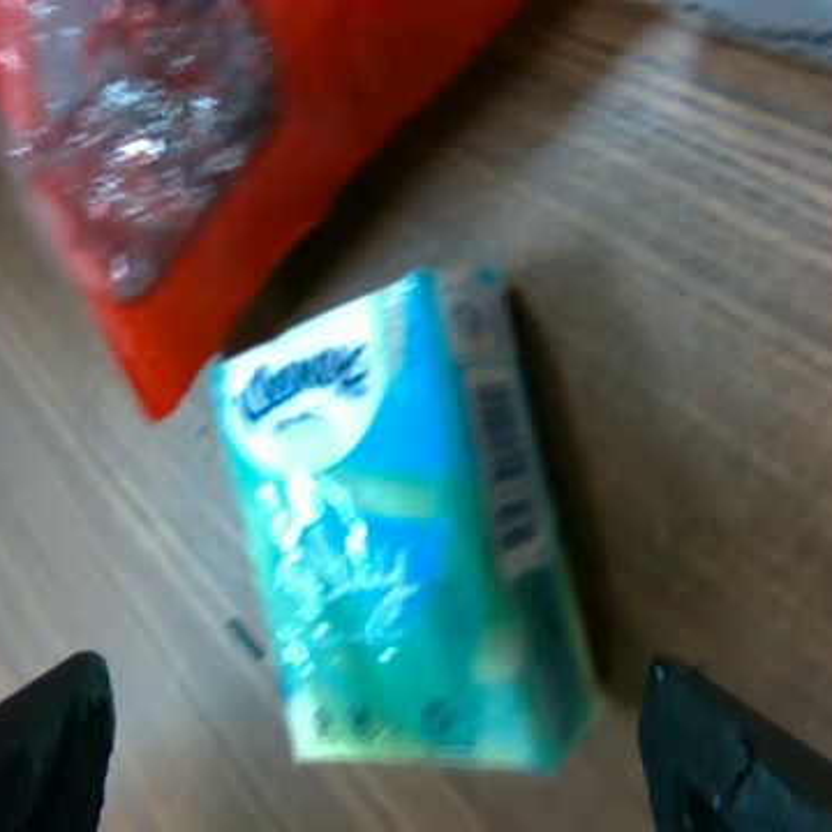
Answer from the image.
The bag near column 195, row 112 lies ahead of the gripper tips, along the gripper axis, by 48mm.
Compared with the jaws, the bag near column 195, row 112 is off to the left.
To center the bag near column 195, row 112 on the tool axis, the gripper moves 27mm to the left and 66mm up.
